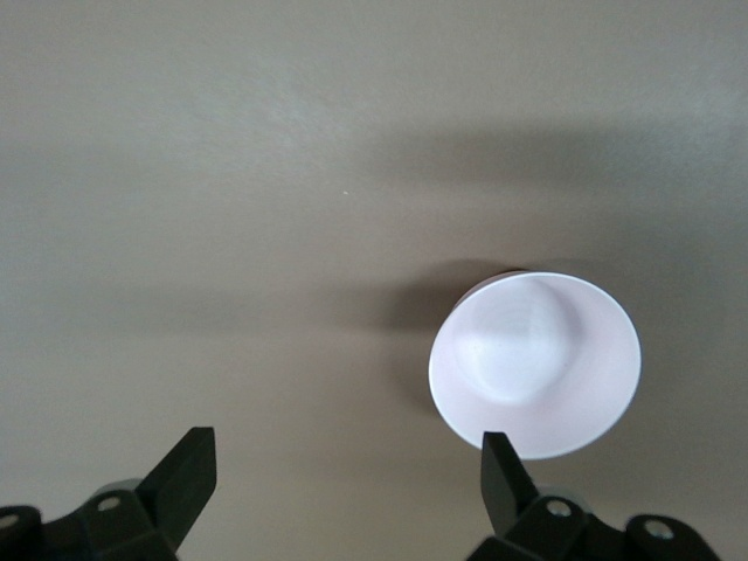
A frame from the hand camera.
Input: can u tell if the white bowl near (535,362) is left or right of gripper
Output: right
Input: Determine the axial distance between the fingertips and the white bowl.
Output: 136 mm
